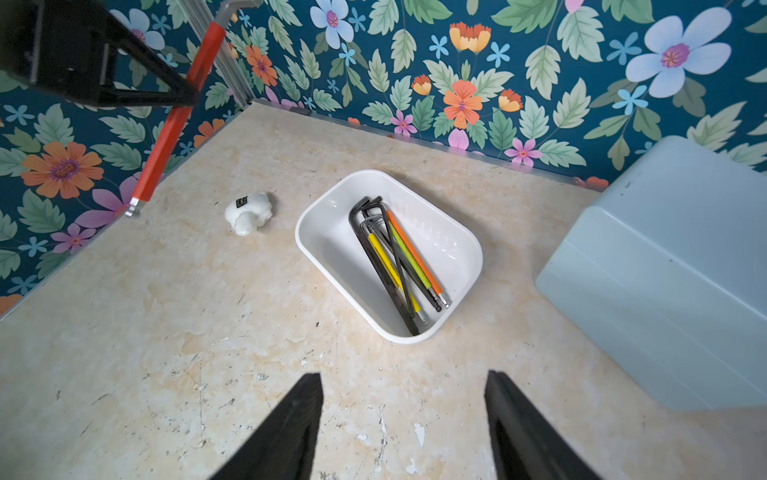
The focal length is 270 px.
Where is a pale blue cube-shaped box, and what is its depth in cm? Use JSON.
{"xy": [653, 274], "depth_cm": 21.5}
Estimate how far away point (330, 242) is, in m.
0.439
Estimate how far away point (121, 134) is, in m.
0.540
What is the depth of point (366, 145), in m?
0.564
